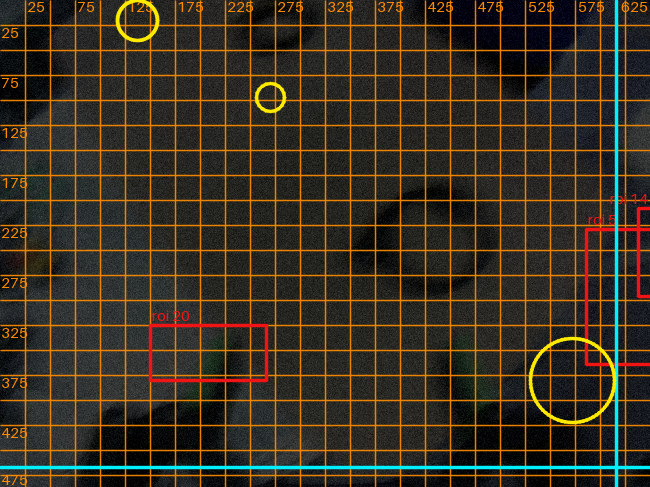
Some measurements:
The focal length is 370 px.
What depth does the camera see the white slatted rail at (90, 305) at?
613 millimetres
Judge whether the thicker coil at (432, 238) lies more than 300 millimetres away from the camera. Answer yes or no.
yes
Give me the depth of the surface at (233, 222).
486 millimetres
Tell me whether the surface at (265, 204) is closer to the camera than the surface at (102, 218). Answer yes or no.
yes
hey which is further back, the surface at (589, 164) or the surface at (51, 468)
the surface at (589, 164)
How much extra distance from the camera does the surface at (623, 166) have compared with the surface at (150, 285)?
839 millimetres
